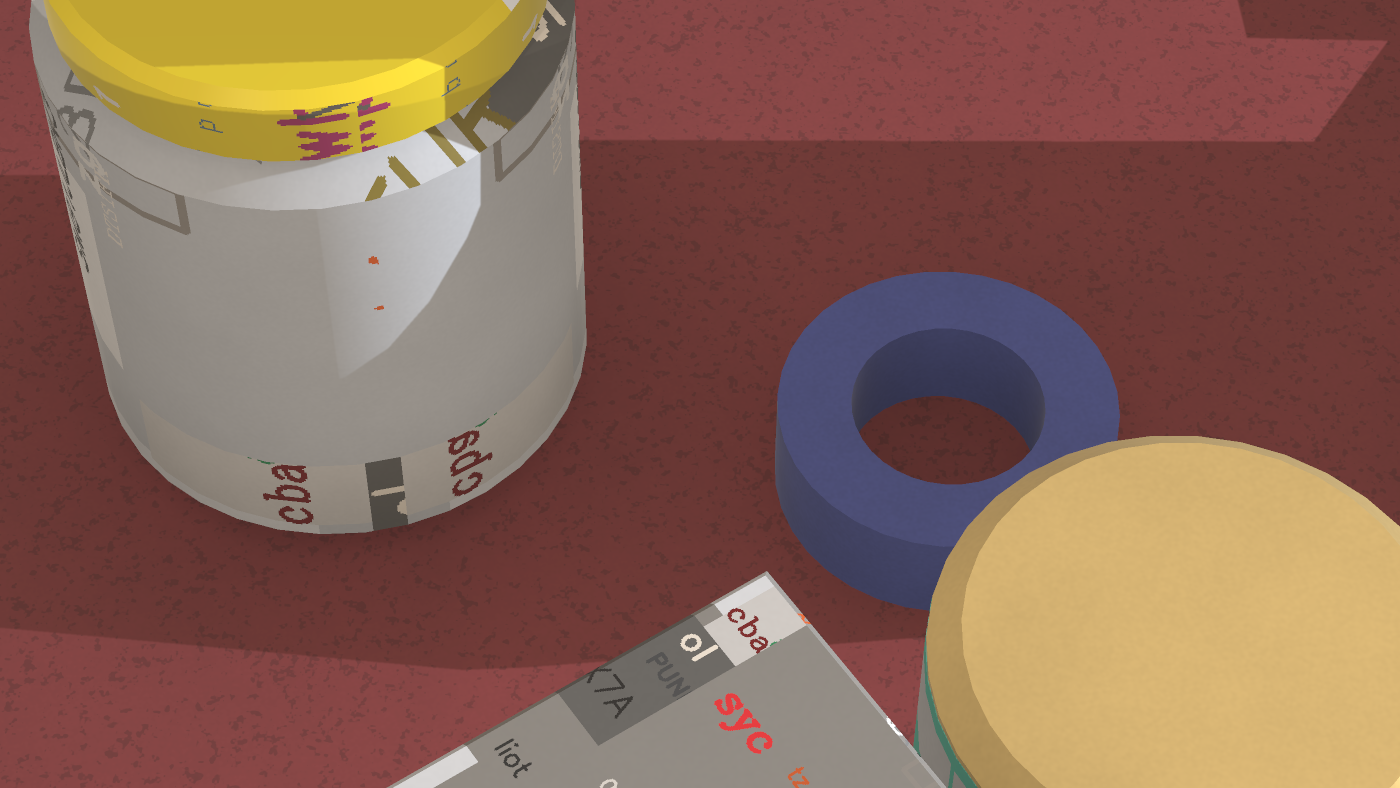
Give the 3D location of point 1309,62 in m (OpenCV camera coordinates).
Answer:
(0.113, -0.062, 0.626)

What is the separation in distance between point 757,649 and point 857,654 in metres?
0.19

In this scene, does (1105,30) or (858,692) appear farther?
(1105,30)

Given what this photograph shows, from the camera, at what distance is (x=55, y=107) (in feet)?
1.64

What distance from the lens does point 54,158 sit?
2.003ft

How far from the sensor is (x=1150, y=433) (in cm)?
57.5

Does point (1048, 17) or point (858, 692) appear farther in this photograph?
point (1048, 17)

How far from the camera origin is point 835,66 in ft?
2.05

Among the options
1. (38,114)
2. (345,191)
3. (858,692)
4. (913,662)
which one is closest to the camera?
(858,692)

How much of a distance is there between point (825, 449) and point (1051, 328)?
0.05 m

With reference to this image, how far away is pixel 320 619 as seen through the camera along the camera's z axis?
55.2 cm

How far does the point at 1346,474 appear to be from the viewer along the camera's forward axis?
57.0 cm

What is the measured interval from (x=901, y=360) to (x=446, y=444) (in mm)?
81

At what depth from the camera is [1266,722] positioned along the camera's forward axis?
15.71 inches

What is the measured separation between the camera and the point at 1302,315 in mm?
591

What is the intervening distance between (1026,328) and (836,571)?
5.2cm

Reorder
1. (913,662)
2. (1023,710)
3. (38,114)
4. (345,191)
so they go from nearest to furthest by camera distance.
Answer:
(1023,710) < (345,191) < (913,662) < (38,114)

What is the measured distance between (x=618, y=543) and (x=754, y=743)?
0.21 metres

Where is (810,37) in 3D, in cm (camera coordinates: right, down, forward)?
(2.1, -6.7, 62.9)

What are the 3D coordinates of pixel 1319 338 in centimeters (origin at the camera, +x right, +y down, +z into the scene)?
(10.8, -1.0, 58.7)

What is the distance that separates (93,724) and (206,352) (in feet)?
0.22

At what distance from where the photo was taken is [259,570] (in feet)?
1.83
